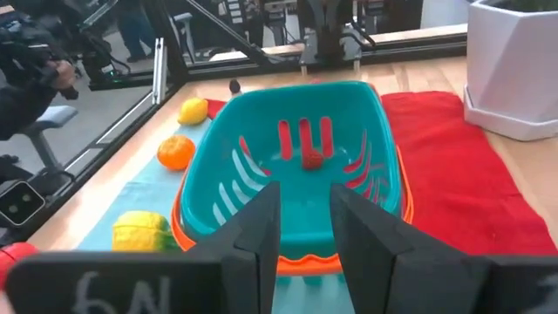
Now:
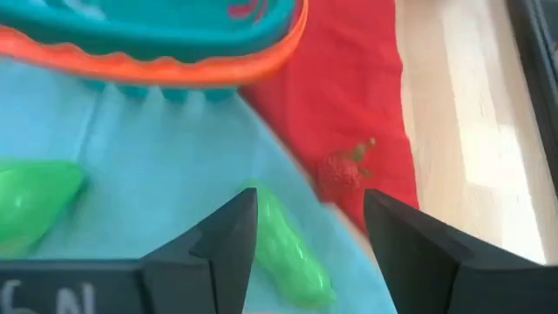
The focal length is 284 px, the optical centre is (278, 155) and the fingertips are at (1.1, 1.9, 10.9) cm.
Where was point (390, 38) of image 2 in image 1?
[515, 195]
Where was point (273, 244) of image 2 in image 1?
out of view
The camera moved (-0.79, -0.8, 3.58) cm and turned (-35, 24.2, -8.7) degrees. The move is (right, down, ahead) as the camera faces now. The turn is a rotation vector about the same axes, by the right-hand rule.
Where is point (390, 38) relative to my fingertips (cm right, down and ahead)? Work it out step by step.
In image 1: (515, 195)
Lens distortion: small
Without the rotation = (515, 195) rotated by (35, -24.2, 8.7) degrees = (370, 44)
Shift in x = 370 − 390 = -20 px
Pixels from centre = 370 − 278 = 92 px
Depth = (focal length × move right − pixels from centre × move ahead) ÷ shift = (284 × (-0.79) − 92 × 3.58) ÷ (-20) = (-224.36 − 329.36) ÷ (-20) = -553.72 ÷ (-20) = 27.7 cm
Right of the camera = (x − centre x) × depth ÷ focal length = (390 − 278) × 27.7 ÷ 284 = 10.9 cm
Down from the camera = (y − centre y) × depth ÷ focal length = (38 − 155) × 27.7 ÷ 284 = -11.4 cm
Offset = (right, down, depth) − fingertips = (10.9, -11.4, 27.7) − (1.1, 1.9, 10.9) = (9.8, -13.3, 16.8) cm
Is that point where the fingertips would close? no
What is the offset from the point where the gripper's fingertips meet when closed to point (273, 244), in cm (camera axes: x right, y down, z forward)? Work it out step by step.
In image 1: out of view, so can't triangulate
Depth by eye ≈ 17.3 cm
Right of the camera = (x − centre x) × depth ÷ focal length = (273 − 278) × 17.3 ÷ 284 = -0.3 cm
Down from the camera = (y − centre y) × depth ÷ focal length = (244 − 155) × 17.3 ÷ 284 = 5.4 cm
Offset = (right, down, depth) − fingertips = (-0.3, 5.4, 17.3) − (1.1, 1.9, 10.9) = (-1.4, 3.5, 6.4) cm
Is that point where the fingertips would close? no
